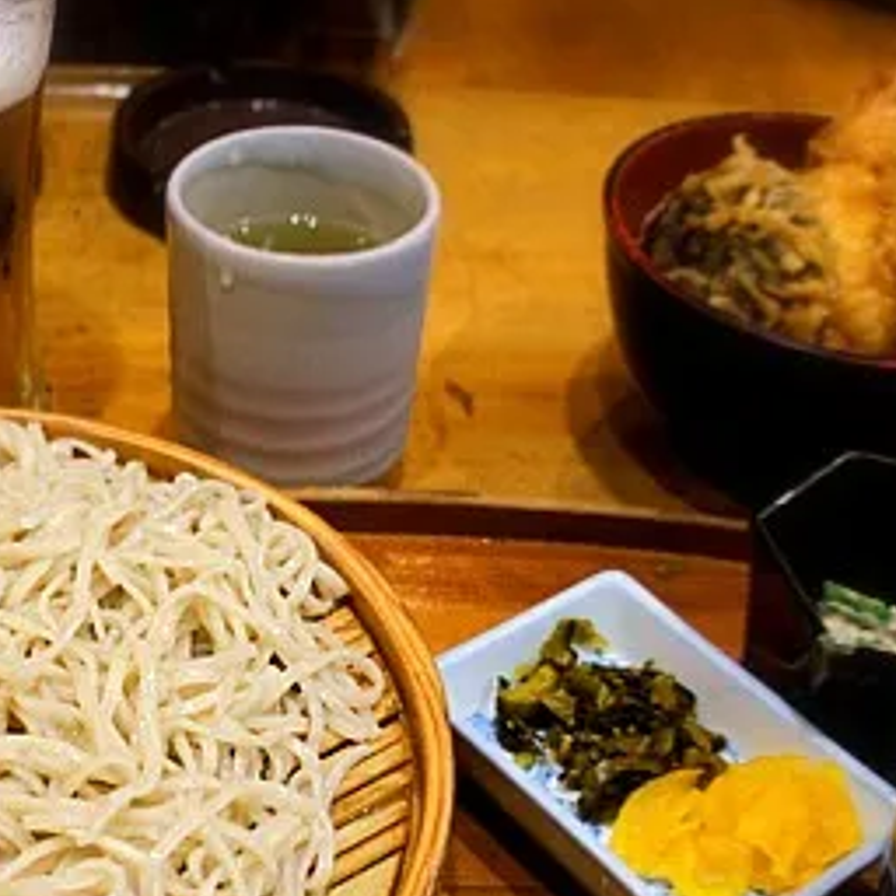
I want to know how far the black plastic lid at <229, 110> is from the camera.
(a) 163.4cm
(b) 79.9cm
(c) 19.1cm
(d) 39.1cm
b

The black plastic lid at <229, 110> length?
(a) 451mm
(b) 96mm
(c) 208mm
b

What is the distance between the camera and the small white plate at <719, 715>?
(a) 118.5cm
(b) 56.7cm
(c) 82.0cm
b

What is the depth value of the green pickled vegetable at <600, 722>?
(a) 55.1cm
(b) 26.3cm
a

